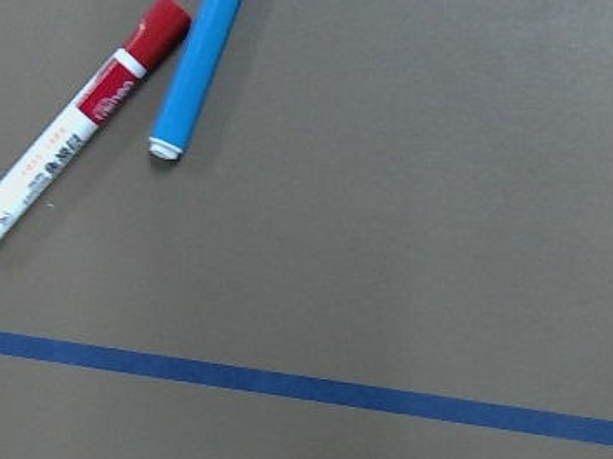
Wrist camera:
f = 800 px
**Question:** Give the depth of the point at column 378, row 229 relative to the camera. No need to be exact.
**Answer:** Its depth is about 34 cm.

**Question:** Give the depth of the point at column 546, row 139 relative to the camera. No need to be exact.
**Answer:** Its depth is about 34 cm.

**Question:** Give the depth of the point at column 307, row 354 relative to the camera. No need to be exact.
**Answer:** Its depth is about 34 cm.

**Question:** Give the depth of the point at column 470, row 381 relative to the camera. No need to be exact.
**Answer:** Its depth is about 33 cm.

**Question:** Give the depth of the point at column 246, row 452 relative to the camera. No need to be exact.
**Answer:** Its depth is about 34 cm.

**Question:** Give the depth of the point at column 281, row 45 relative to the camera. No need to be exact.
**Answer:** Its depth is about 36 cm.

